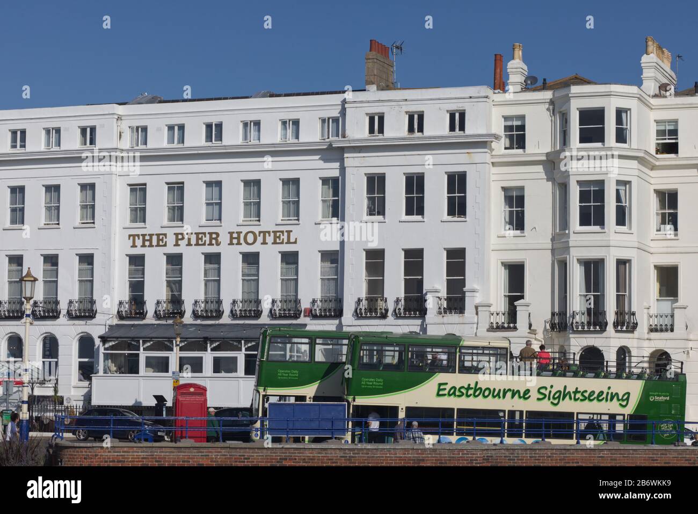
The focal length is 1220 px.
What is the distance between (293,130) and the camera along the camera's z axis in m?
52.2

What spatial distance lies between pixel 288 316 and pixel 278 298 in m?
1.04

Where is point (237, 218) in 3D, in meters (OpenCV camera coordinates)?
(-4.77, -1.66, 52.28)

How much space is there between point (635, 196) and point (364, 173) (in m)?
11.1

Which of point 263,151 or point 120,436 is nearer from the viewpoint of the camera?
point 120,436

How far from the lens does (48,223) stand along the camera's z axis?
2124 inches

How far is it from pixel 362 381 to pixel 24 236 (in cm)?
2181

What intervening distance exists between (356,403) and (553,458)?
7440 millimetres

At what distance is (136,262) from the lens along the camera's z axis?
175 ft

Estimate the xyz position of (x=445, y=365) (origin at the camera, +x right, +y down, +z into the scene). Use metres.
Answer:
(3.02, 3.40, 38.31)

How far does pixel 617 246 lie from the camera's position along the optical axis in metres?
48.3

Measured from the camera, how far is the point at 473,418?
37.6 metres

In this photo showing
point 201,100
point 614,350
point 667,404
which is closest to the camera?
point 667,404

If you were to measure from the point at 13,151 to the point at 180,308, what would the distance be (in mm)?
10431

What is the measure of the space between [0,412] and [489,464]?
61.5ft

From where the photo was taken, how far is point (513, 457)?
33156mm

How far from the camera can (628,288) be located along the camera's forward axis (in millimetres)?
48438

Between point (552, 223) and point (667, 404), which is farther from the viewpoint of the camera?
point (552, 223)

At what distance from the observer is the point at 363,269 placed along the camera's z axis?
50.4 m

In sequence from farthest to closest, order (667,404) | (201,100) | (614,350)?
(201,100) > (614,350) > (667,404)

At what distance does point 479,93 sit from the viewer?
5016 centimetres

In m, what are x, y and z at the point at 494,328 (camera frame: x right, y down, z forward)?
(5.77, 2.86, 48.50)

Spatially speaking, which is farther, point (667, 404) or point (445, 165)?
point (445, 165)
